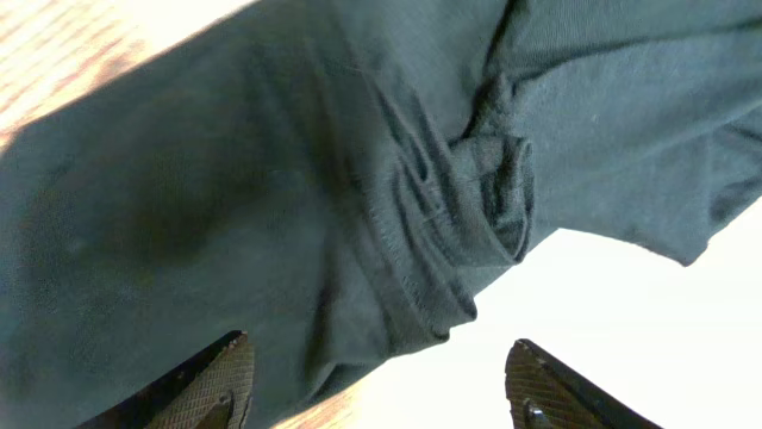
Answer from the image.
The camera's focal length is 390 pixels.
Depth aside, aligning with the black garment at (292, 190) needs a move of 1.5 inches to the left and 0.4 inches up.
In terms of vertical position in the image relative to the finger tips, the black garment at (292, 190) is further up.
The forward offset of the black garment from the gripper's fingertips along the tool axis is 3.1 inches.
